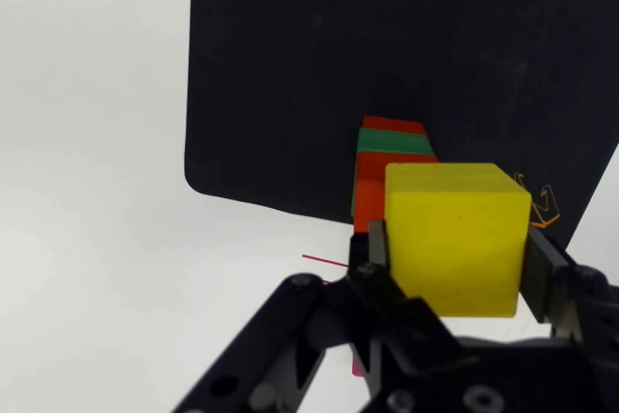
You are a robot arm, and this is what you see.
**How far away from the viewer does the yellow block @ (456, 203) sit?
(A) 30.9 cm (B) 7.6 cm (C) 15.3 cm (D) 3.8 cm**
C

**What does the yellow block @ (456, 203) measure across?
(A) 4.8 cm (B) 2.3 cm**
A

